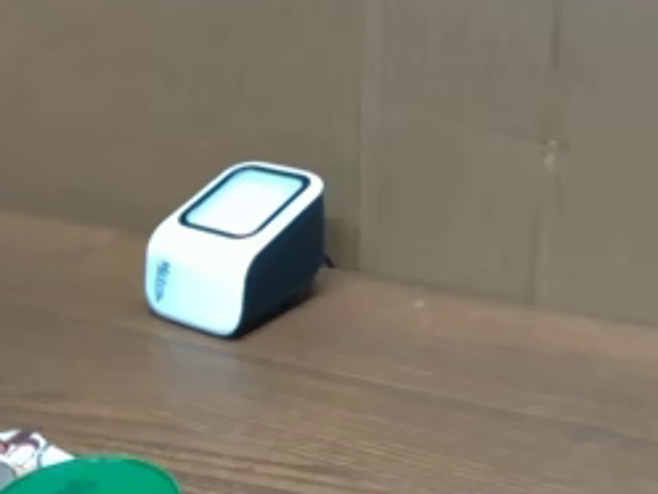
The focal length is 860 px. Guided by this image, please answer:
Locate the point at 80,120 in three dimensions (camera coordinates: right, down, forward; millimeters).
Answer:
(-225, -114, 820)

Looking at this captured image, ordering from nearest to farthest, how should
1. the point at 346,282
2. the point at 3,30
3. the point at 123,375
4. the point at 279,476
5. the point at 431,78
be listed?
the point at 279,476 → the point at 123,375 → the point at 431,78 → the point at 346,282 → the point at 3,30

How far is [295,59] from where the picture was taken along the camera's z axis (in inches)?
26.84

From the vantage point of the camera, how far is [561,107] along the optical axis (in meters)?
0.591

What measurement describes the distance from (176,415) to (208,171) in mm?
307

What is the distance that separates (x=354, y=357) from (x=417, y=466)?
0.131 m

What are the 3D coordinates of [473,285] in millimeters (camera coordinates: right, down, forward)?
(113, 30, 661)

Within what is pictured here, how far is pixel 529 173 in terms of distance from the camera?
61.5 centimetres

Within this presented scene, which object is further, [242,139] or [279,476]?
[242,139]

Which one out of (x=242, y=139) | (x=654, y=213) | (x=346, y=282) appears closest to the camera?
(x=654, y=213)

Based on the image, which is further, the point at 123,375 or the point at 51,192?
the point at 51,192

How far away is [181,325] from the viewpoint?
0.612 metres

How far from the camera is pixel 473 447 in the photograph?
0.457 metres

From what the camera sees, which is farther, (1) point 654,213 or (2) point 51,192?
(2) point 51,192

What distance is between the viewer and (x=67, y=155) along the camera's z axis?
842 millimetres

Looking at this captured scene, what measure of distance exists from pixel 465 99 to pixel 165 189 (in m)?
0.300

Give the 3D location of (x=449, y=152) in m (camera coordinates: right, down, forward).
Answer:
(0.091, -0.069, 0.640)

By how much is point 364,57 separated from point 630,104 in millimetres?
197

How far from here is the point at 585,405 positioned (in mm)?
498

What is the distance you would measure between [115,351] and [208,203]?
0.420ft

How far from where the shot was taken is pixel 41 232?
80.1cm

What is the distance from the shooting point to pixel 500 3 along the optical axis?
0.591 m

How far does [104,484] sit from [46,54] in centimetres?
60.8
